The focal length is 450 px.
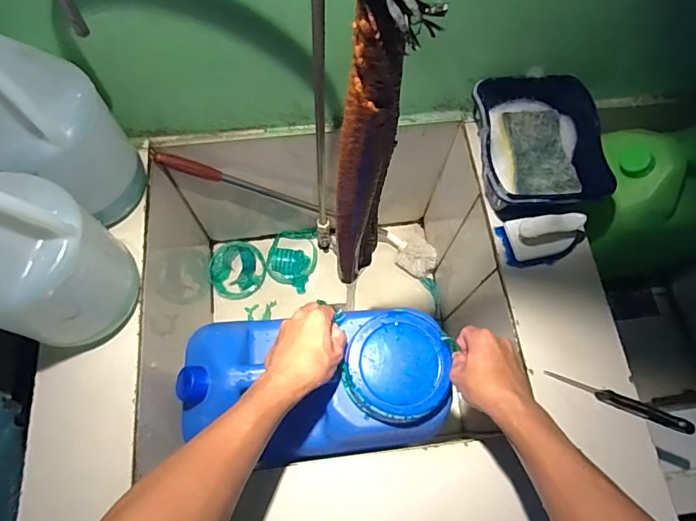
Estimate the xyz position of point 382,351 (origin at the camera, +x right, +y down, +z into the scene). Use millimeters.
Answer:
(40, 106, 526)

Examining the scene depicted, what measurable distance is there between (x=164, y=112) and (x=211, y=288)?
422 millimetres

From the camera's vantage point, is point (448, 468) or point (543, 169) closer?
point (448, 468)

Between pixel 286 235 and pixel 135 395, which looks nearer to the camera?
pixel 135 395

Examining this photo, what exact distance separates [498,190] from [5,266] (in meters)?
0.55

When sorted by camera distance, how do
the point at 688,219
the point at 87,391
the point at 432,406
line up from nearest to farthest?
1. the point at 432,406
2. the point at 87,391
3. the point at 688,219

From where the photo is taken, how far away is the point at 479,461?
1.780 ft

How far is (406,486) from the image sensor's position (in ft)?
1.77

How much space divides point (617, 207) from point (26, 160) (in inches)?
30.16

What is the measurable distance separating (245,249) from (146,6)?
0.56 meters

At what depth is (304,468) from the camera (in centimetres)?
53.9

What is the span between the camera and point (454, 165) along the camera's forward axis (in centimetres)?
83.7

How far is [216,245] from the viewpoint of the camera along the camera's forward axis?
1.01m

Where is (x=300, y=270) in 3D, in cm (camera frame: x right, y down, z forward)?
(-10.5, 2.3, 100.0)

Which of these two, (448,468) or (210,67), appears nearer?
(448,468)

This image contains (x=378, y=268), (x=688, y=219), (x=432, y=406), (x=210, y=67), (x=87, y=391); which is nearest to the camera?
(x=432, y=406)

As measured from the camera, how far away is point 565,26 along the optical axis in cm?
61.4

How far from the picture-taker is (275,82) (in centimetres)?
63.4

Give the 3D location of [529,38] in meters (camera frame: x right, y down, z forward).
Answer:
(0.244, -0.298, 0.610)

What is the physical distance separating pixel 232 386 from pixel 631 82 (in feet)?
2.48

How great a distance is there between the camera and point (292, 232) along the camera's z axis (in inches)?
40.58

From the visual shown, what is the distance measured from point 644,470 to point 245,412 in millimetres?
482

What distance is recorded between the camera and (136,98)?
65.1 centimetres
